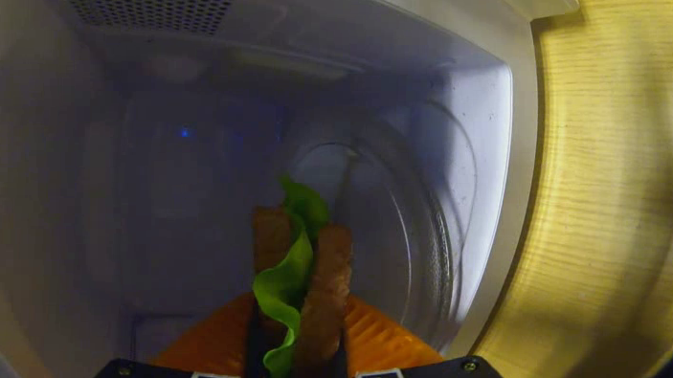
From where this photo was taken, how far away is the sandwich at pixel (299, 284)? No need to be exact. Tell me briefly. I'd estimate 0.11m.
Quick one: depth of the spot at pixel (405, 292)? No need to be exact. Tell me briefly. 0.16m from the camera.
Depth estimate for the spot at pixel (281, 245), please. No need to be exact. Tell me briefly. 0.11m from the camera.
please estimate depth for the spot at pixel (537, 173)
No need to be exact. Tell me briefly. About 0.14m.
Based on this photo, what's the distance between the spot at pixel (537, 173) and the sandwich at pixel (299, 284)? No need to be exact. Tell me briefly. Approximately 0.14m.
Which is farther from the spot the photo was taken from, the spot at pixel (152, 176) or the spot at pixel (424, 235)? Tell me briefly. That would be the spot at pixel (152, 176).
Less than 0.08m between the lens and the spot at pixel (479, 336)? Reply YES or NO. NO
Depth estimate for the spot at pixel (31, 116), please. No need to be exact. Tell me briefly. The depth is 0.08m.
